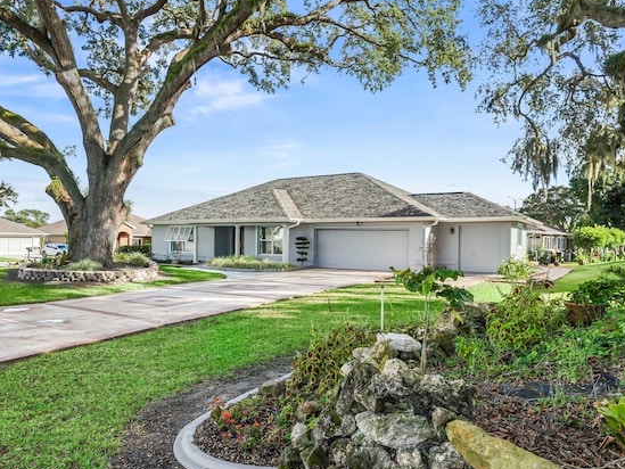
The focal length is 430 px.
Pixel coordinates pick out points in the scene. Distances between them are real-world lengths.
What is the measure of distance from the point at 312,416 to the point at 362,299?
334 inches

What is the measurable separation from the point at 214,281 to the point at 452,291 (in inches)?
539

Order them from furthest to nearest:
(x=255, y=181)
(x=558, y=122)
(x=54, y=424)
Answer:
1. (x=255, y=181)
2. (x=558, y=122)
3. (x=54, y=424)

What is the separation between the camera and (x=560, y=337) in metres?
4.08

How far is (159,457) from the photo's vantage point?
10.8 ft

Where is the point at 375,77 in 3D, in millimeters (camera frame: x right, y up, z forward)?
(2275, 5738, 15971)

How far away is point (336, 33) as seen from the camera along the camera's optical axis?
600 inches

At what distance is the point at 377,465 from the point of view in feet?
8.23

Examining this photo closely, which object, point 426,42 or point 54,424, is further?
point 426,42

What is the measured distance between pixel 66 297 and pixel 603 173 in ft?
49.8

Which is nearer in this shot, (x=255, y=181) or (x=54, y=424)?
(x=54, y=424)

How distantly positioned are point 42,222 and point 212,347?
79.2m

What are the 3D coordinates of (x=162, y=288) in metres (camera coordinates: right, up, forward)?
(-5.01, -1.80, 13.88)

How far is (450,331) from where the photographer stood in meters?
4.39

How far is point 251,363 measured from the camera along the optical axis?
577 cm

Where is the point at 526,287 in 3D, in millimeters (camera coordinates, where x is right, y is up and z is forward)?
(2453, -613, 5013)

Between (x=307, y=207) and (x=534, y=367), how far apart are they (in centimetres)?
2134

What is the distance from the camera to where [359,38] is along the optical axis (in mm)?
14996

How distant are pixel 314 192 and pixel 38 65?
15.4 meters

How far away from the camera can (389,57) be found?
14534 millimetres

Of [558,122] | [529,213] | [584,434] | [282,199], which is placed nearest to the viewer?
[584,434]

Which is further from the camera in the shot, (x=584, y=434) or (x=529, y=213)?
(x=529, y=213)

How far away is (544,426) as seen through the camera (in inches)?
98.3
